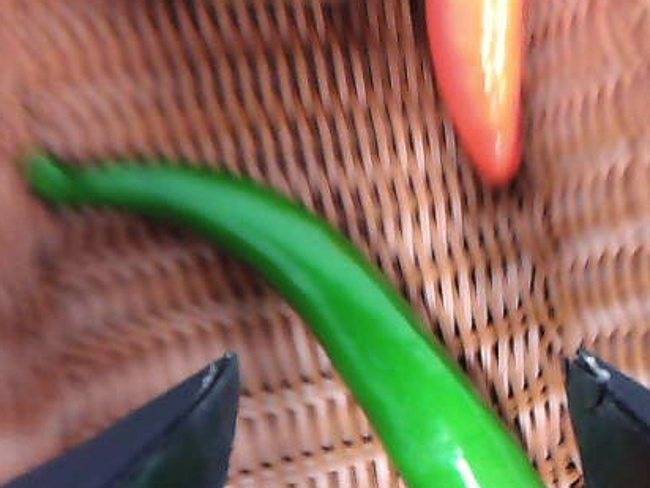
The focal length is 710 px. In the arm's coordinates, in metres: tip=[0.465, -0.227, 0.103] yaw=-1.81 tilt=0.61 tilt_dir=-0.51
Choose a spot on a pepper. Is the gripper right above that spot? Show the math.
Pepper: pixel (365, 324)
Spot straight below the gripper: (374, 402)
Gap right in the image ≈ -0.002 m
Gap up in the image ≈ 0.018 m
Image right, in the arm's axes = (cos(yaw), sin(yaw)) = (cos(-1.81), sin(-1.81)) = (-0.237, -0.972)
Image up, in the arm's axes = (-sin(yaw), cos(yaw)) = (0.972, -0.237)
Move = gap right · image right + gap up · image up = -0.002 · (-0.237, -0.972) + 0.018 · (0.972, -0.237) = (0.018, -0.002) m
Target = tip + move = (0.465, -0.227) + (0.018, -0.002) = (0.483, -0.229) m
Length of the move = √(0.018² + (-0.002)²) = 0.018 m
Lined up (within 0.02 m)? 0.018 < 0.02, so yes
